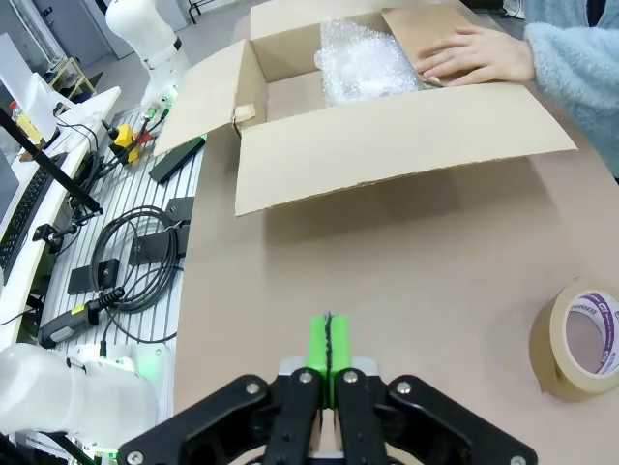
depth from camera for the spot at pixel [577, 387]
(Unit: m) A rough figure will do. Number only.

0.21

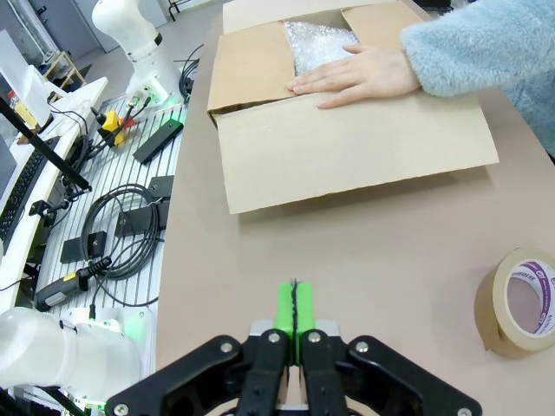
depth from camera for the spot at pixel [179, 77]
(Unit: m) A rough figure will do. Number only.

0.86

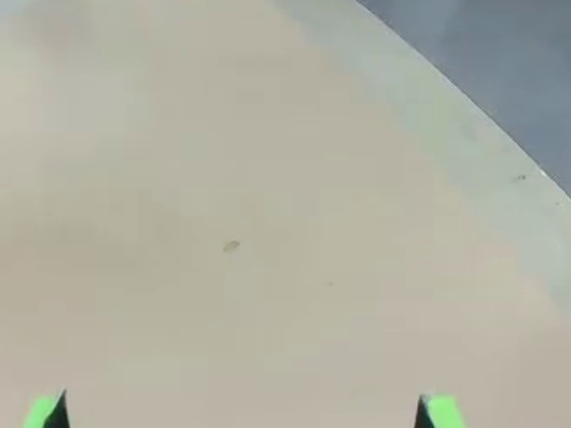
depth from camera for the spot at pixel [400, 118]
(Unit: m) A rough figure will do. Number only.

2.15

